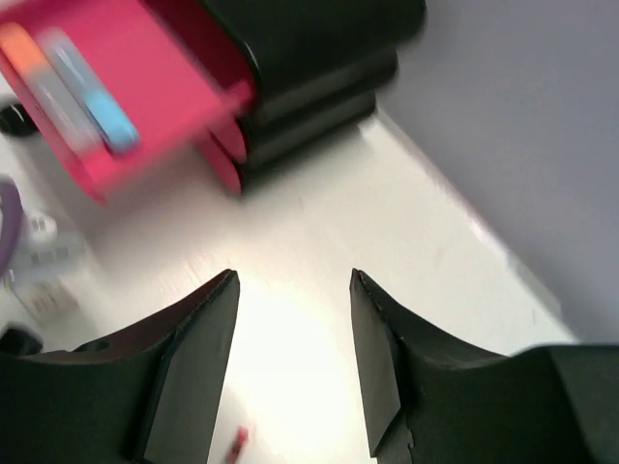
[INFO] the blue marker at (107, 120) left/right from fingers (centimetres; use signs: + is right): -14.0
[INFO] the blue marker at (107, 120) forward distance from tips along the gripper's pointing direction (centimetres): 15.4
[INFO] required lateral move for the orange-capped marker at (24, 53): left
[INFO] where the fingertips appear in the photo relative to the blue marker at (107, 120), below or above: below
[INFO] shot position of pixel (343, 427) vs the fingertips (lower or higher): lower
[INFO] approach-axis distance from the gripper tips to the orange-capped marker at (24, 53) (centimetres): 20.4
